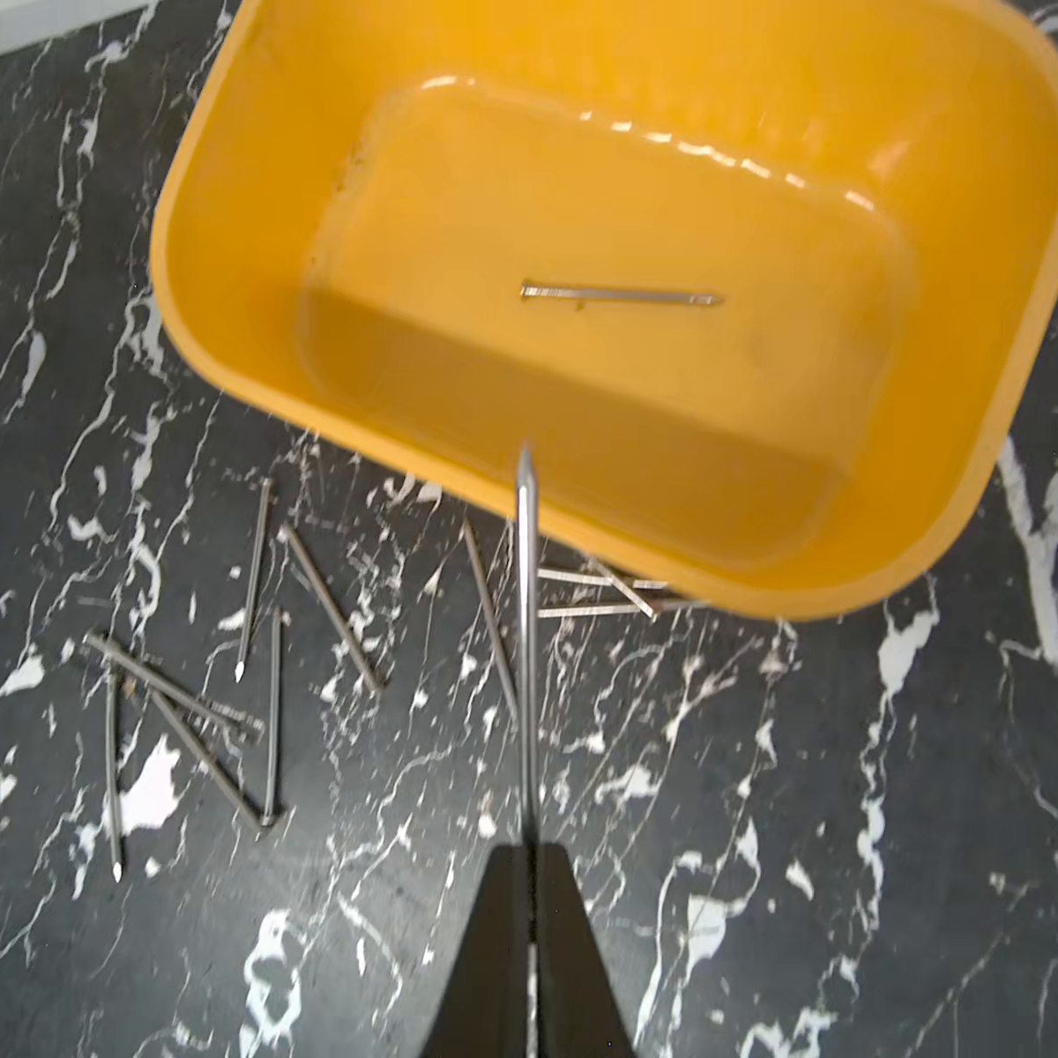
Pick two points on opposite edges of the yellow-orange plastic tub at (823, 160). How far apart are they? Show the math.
Physical size ~ 24.0 cm
Edge pixels: (161, 309), (1050, 309)
Apparent size = 1050 - 161 = 889 px
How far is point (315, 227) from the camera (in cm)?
23.9
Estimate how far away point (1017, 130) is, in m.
0.157
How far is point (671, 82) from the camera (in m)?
0.208
